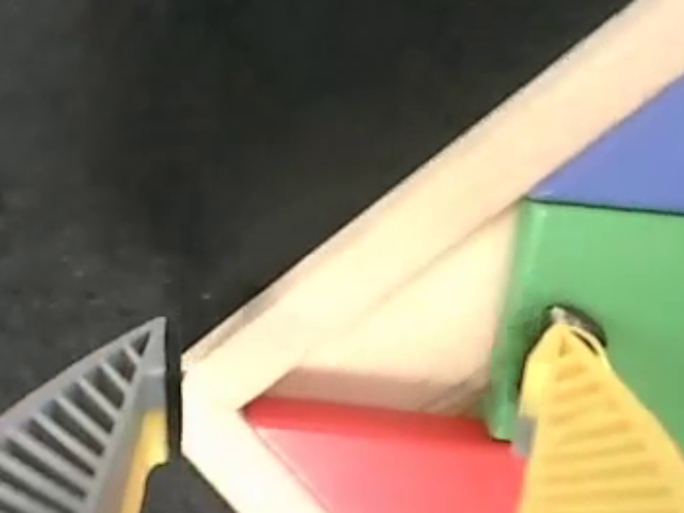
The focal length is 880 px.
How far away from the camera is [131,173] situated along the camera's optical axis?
12.0 centimetres

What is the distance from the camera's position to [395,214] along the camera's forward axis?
11.9cm

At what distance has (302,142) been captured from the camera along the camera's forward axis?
0.391 feet

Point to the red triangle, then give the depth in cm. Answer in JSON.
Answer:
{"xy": [389, 467], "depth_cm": 13.0}

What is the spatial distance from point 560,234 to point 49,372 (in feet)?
0.247

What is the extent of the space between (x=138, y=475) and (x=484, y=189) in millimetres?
57

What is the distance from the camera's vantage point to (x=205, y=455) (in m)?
0.128

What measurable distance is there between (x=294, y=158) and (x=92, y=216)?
30 mm

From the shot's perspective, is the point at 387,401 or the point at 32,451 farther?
the point at 387,401

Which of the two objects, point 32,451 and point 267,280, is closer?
point 32,451

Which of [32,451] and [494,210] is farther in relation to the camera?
[494,210]

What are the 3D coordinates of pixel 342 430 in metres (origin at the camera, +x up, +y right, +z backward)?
(-0.025, 0.000, -0.128)

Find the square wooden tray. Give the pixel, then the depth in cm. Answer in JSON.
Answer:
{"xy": [496, 135], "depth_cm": 11.6}

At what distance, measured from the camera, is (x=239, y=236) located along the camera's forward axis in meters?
0.124

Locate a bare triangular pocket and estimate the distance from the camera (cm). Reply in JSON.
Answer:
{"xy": [430, 331], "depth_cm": 12.8}

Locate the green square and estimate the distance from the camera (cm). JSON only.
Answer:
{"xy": [651, 290], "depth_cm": 12.4}

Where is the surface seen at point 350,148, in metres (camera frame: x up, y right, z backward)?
(0.015, 0.001, -0.120)

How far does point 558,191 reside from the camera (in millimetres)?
119

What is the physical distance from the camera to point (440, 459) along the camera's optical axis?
0.426ft

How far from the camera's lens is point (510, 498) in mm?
132

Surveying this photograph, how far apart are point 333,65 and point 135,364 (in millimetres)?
47
